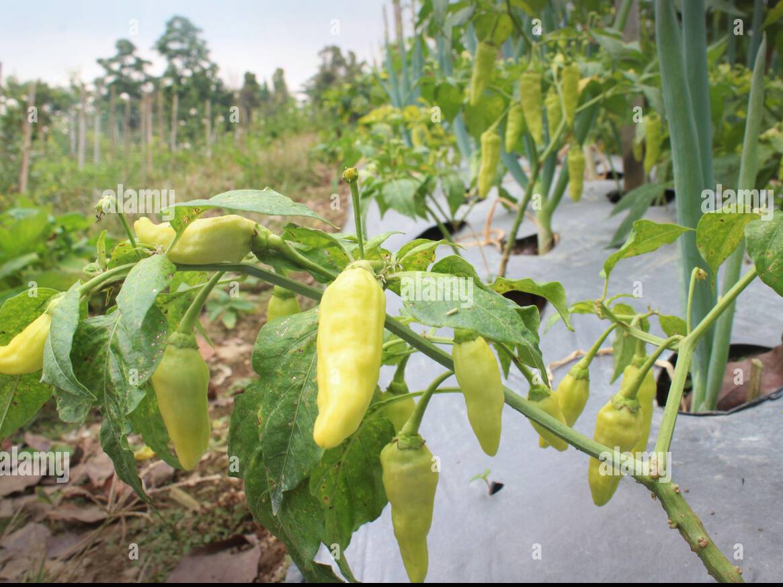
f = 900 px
- Please report the distance between the lens and the green stem at [544, 421]. Roughly is fine. Spell it out.
- four hundred eleven millimetres
- quick q: the green leaf at [287, 399] farther from cam than the surface at [351, 475]? True or false?
- false
- What's the depth of the surface at [176, 345] in this frame? Roughly is fine. Spell it out.
- four hundred five millimetres
- what depth is the surface at [693, 466] at
Roughly is fine. Spell it out.
- five hundred ninety-five millimetres
- How far away from the viewer does the surface at [572, 549] sit? Roughly is fine. Spell it out.
- five hundred seventy-two millimetres
